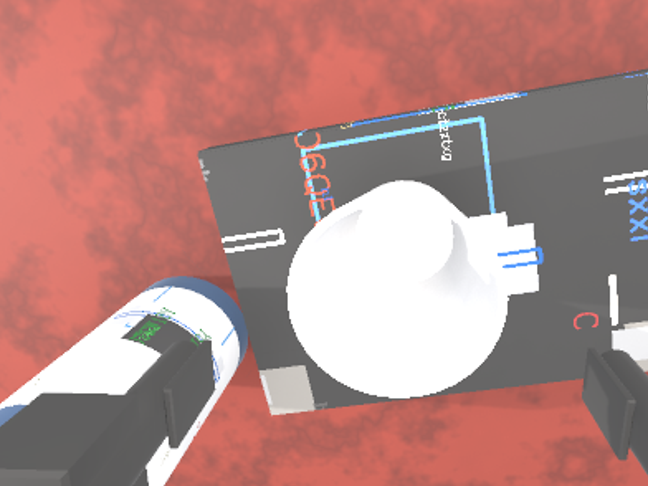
further back: pixel 298,462 or the book at 511,176: Pixel 298,462
further back: pixel 637,55 or pixel 40,32: Pixel 40,32
depth reading for the cup at 397,293: 10 inches
